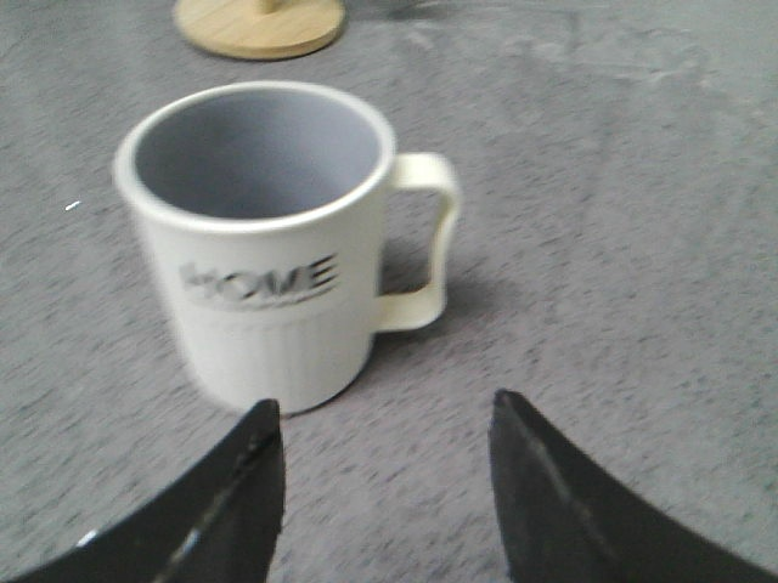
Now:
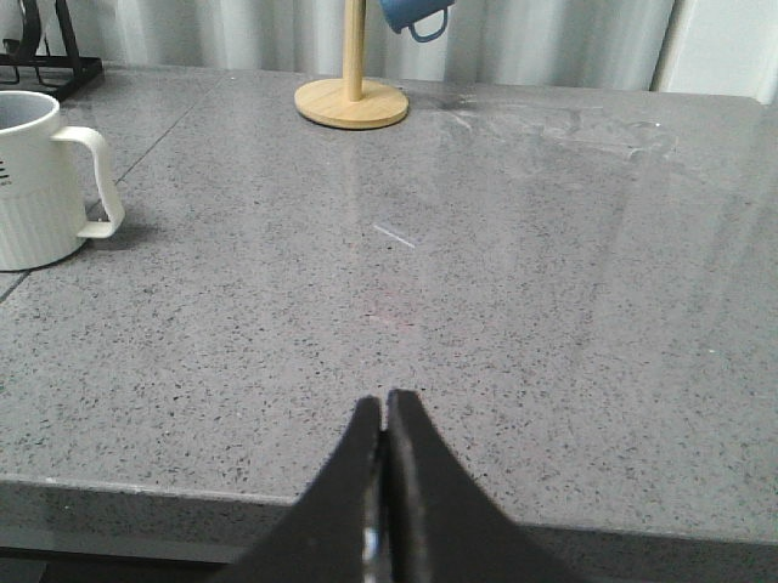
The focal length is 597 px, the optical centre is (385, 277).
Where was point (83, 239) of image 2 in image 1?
out of view
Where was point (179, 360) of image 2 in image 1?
out of view
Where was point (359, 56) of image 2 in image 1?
out of view
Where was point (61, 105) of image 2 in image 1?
out of view
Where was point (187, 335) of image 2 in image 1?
out of view
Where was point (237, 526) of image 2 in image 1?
out of view
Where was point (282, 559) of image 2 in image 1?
on the gripper
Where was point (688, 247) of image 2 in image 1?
[766, 249]
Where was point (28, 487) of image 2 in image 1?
out of view
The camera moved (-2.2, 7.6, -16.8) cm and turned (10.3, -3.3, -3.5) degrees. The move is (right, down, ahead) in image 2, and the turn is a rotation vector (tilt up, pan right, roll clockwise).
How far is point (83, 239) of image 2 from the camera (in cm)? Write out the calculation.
Same point in image 1: out of view, so can't triangulate
Depth by eye ~ 42.2 cm
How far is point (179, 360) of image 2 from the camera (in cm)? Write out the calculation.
Same point in image 1: out of view, so can't triangulate
Depth by eye ~ 33.7 cm
